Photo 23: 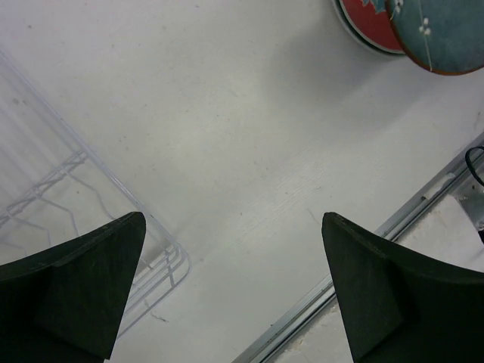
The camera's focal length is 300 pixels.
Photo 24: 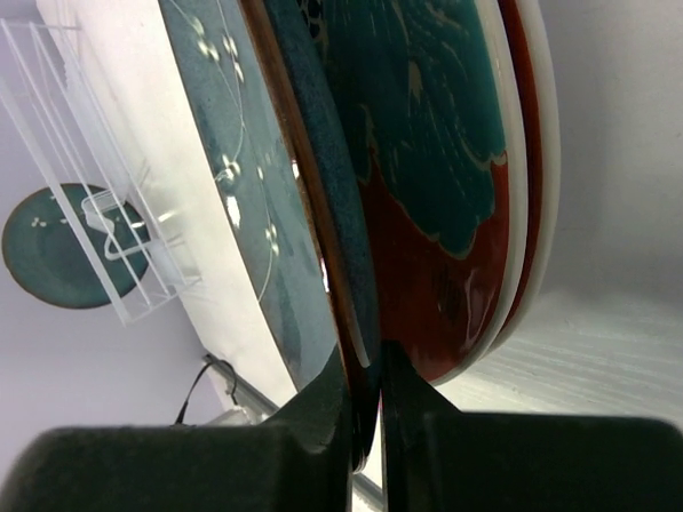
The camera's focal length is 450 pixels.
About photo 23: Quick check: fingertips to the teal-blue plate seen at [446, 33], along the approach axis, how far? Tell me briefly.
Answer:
Around 231 mm forward.
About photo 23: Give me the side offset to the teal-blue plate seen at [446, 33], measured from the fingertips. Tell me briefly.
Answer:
My estimate is 216 mm right.
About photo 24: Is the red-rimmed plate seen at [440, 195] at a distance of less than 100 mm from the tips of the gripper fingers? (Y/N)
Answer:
Y
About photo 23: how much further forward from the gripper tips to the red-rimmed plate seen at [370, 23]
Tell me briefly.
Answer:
About 387 mm along the axis.
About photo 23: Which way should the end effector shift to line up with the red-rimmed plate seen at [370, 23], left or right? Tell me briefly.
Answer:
Right, I think.
